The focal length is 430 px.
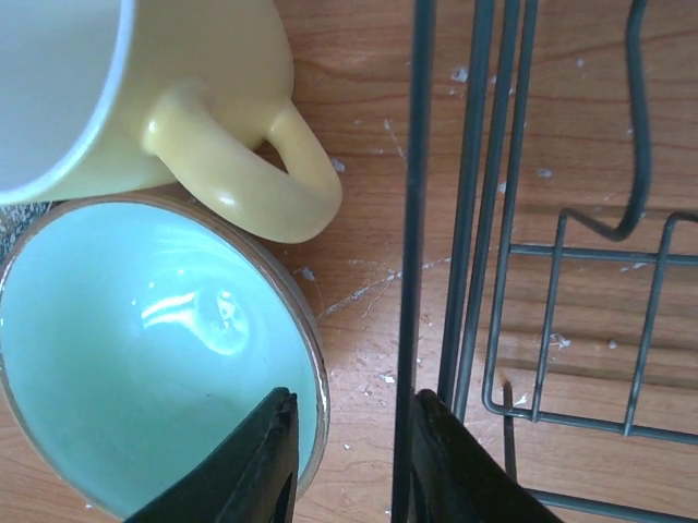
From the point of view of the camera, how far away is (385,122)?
159mm

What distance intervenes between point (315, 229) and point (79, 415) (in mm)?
134

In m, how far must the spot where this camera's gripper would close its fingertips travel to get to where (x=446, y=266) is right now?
0.085

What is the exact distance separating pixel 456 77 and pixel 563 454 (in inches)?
6.06

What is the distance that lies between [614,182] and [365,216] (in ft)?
0.291

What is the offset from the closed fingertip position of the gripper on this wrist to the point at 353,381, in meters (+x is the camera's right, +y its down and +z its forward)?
(0.001, 0.021, 0.091)

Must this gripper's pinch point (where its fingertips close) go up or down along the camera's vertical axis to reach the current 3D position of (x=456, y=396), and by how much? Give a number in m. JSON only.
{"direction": "down", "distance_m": 0.024}

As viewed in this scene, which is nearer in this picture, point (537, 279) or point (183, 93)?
point (183, 93)

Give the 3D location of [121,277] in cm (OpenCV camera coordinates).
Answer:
(-8.4, 0.7, 15.7)

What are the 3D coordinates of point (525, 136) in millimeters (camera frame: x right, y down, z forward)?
(62, -43, 149)

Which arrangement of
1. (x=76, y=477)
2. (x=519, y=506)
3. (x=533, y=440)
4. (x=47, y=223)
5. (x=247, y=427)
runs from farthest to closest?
(x=533, y=440), (x=76, y=477), (x=47, y=223), (x=247, y=427), (x=519, y=506)

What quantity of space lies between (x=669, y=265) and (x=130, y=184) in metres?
0.172

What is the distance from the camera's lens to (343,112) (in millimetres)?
162

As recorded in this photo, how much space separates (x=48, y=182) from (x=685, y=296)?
0.190m

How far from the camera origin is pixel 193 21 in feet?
0.264

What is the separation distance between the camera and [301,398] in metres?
0.135

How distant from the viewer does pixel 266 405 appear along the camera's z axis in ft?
0.268

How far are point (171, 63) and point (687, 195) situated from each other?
161mm

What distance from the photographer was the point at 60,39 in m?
0.117

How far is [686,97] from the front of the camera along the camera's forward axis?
0.136 m

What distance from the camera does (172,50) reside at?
7.7 centimetres

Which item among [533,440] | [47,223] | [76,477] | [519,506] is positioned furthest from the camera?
[533,440]

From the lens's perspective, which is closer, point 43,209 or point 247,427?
point 247,427

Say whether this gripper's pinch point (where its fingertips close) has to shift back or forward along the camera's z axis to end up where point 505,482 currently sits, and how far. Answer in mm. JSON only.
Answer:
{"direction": "back", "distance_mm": 39}

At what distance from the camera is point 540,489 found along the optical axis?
0.178 metres

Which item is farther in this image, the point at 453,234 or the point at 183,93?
the point at 453,234

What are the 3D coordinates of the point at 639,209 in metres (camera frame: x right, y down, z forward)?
(0.101, -0.017, 0.146)
